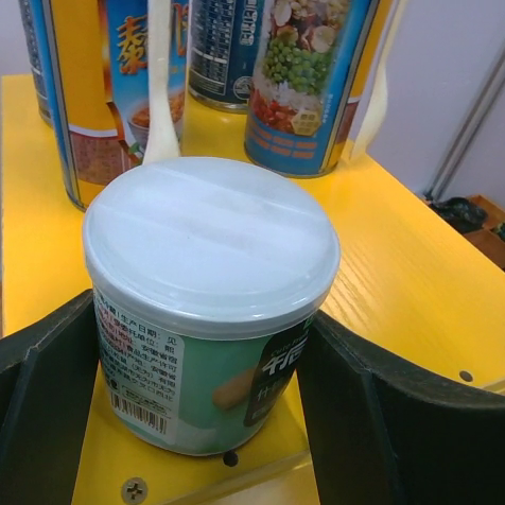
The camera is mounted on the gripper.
Input: Which side of the frame should the arm head for if it wants to avoid the yellow-orange can near (97, 33): left or right?
(A) left
(B) right
Output: B
Input: Taking image rows numbered from the top, is the row of the yellow-orange can near (97, 33) minus the row of the white-lidded can near (212, 253) positive or negative?
(A) negative
(B) positive
Output: A
Input: With equal real widths, which would appear narrower in the image: the white-lidded can near (212, 253) or the yellow-orange can near (97, 33)?
(A) the white-lidded can
(B) the yellow-orange can
Output: B
Input: Is it untrue that the white-lidded can near (212, 253) is not left of the yellow-orange can near (97, 33)?
(A) no
(B) yes
Output: A
